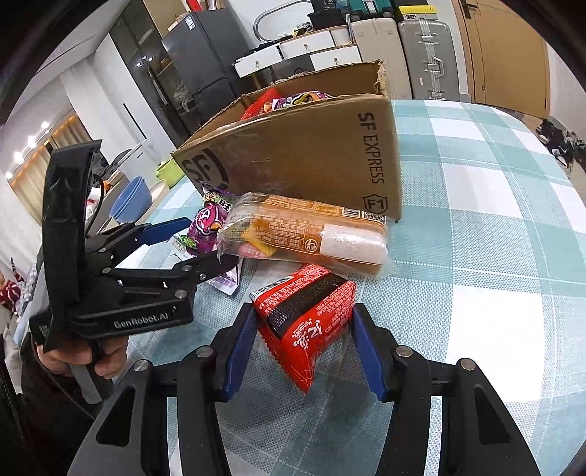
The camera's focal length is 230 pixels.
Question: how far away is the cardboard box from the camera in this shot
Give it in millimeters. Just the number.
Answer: 136

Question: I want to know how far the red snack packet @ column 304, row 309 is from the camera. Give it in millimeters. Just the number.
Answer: 107

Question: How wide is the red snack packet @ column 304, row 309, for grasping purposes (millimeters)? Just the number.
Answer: 50

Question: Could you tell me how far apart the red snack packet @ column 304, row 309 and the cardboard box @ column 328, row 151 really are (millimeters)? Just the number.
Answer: 100

